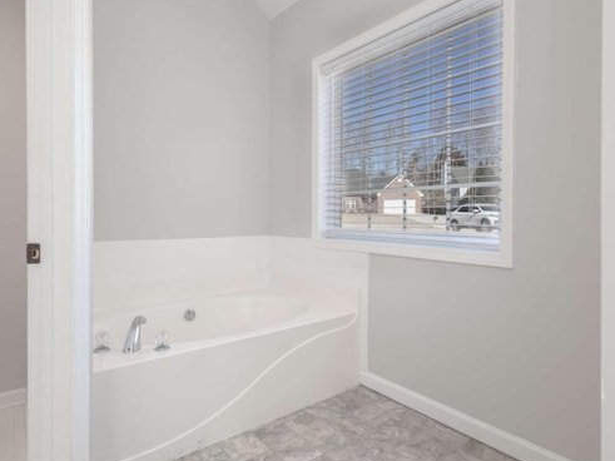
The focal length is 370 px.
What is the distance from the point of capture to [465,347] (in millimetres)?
1830

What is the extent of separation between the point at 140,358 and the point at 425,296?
1.41m

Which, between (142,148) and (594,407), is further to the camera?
(142,148)

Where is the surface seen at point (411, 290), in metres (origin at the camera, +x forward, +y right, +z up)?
(2.06, 0.57, -0.33)

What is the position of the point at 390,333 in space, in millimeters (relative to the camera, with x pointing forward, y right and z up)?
(2181, 476, -601)

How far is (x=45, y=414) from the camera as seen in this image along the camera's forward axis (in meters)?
1.13

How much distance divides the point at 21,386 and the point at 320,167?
2.25 metres

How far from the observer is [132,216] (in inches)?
93.1

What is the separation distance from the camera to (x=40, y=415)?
1.13 m

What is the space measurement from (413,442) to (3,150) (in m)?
2.60

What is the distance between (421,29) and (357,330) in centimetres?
175

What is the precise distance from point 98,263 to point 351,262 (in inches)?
61.8

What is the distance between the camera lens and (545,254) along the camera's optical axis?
1.57 metres

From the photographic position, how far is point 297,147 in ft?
9.18

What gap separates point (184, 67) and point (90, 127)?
1599 mm

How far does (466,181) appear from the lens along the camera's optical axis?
1.89m

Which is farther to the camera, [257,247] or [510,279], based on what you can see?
[257,247]

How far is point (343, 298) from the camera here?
2.41m

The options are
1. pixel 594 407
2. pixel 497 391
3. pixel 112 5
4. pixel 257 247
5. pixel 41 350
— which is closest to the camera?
pixel 41 350

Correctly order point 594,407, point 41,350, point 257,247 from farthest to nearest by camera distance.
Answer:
1. point 257,247
2. point 594,407
3. point 41,350

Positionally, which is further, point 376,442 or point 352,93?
point 352,93

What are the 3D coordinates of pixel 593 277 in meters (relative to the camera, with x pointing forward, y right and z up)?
(1.43, 1.07, -0.18)

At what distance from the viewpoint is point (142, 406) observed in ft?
4.93
